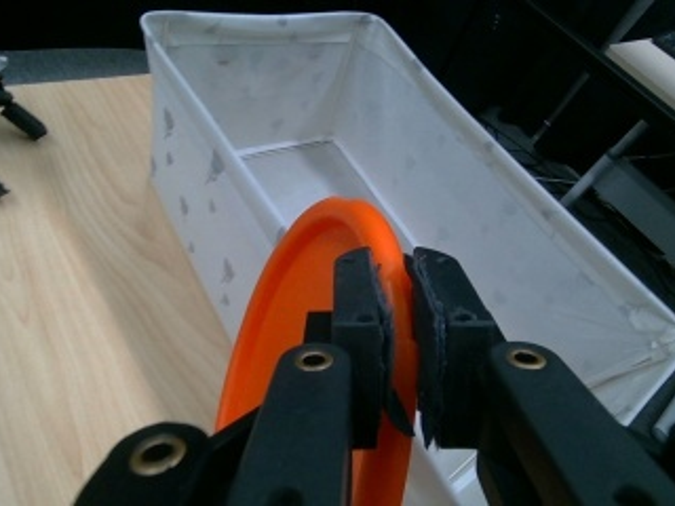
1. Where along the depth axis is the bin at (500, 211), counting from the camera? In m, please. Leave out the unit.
0.48
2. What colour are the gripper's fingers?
Black
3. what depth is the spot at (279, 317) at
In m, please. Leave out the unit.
0.22
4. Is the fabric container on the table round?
No, it's rectangular
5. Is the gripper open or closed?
The gripper is closed on the rim of an object it is holding.
